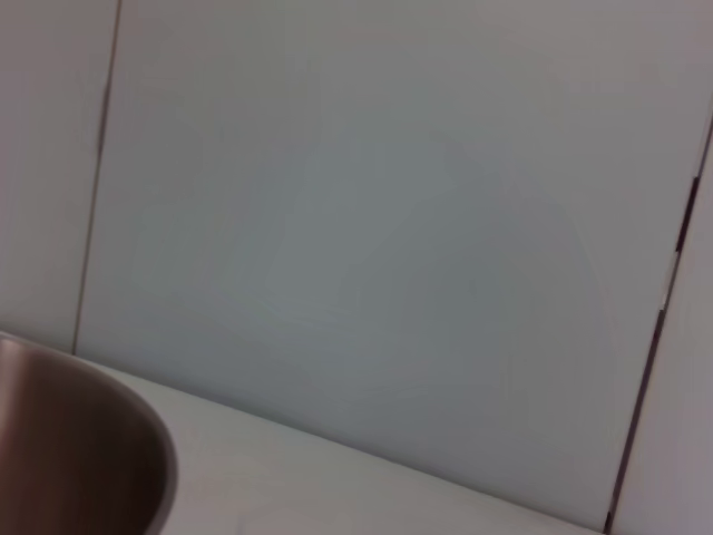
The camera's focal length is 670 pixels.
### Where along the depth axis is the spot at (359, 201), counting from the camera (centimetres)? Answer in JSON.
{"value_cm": 45.3}

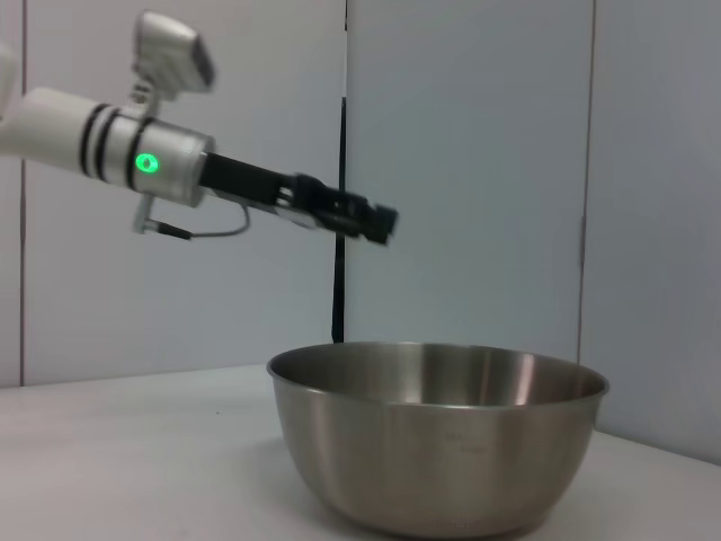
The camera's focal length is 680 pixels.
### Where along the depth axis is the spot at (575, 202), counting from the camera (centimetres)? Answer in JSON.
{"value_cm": 68.8}

